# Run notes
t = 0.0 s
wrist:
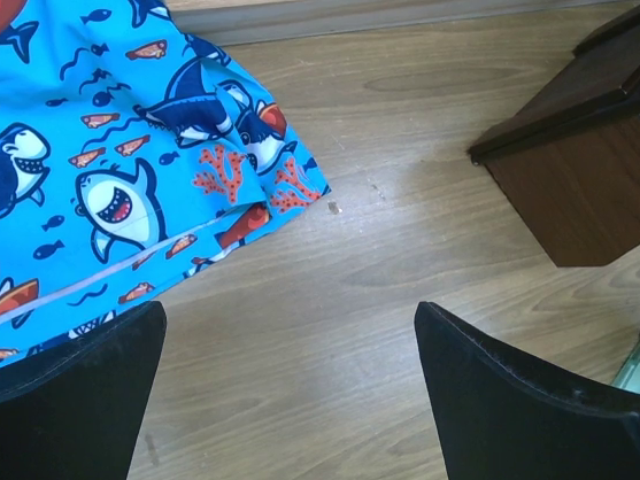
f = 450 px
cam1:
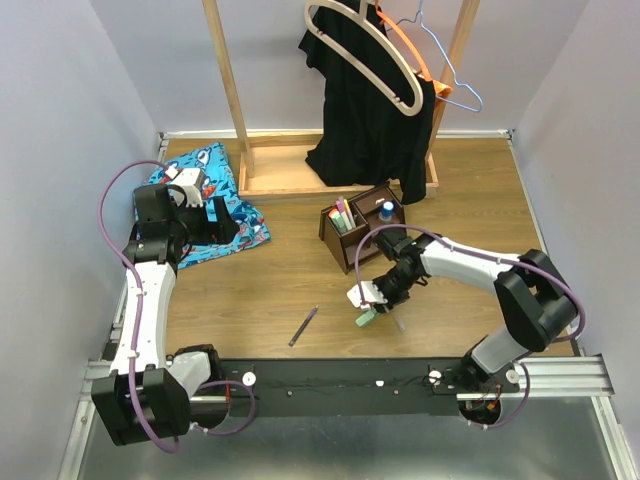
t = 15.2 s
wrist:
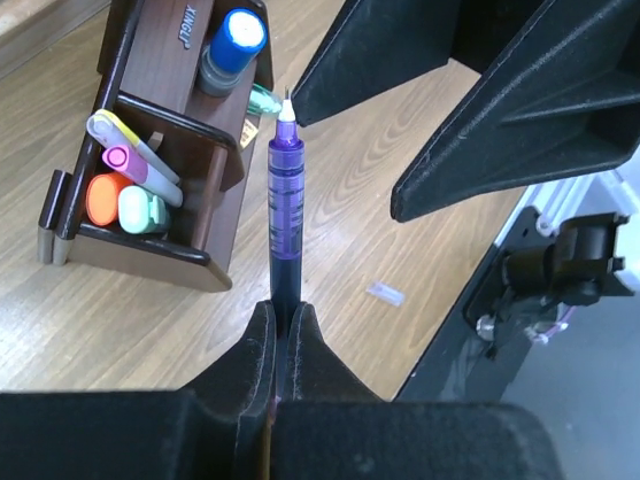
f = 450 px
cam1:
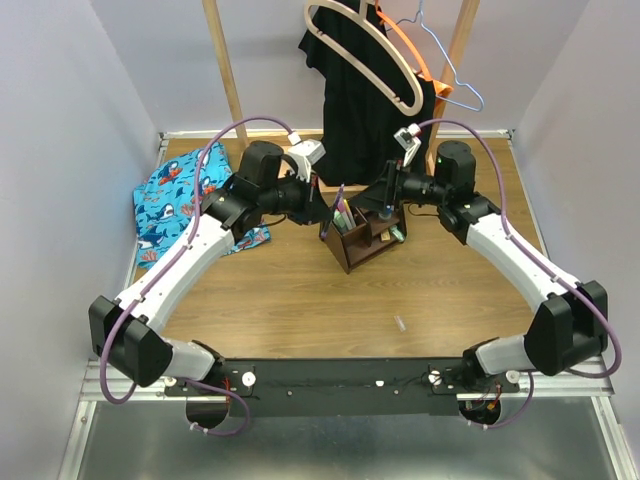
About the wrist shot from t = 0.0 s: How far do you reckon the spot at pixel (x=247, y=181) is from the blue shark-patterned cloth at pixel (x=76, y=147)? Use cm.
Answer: 11.6 centimetres
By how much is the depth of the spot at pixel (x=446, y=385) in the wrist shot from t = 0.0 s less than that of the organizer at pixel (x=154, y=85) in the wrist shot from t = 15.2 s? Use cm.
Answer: 14.5 centimetres
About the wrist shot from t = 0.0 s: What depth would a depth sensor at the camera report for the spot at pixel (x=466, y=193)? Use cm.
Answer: 38.4 centimetres
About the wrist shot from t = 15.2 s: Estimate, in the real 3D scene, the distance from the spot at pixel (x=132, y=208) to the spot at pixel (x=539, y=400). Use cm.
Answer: 55.6 centimetres
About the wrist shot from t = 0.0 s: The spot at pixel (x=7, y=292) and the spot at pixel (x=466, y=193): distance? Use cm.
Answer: 34.3 centimetres
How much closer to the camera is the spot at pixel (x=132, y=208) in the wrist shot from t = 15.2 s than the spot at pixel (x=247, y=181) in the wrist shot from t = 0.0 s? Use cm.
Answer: 8.0 centimetres
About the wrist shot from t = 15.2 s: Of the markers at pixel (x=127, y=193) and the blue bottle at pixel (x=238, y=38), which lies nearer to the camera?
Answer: The markers
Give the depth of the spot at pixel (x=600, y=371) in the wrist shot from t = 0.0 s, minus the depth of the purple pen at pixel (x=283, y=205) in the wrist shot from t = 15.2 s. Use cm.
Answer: 28.8 centimetres
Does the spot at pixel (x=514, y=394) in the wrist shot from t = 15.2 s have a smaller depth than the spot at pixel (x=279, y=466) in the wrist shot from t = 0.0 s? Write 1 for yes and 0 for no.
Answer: 0
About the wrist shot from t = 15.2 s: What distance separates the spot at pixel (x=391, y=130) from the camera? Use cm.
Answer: 51.9 centimetres
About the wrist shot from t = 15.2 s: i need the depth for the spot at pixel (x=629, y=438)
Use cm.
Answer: 64.7 centimetres
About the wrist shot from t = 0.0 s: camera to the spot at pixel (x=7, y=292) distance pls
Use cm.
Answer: 26.7 centimetres
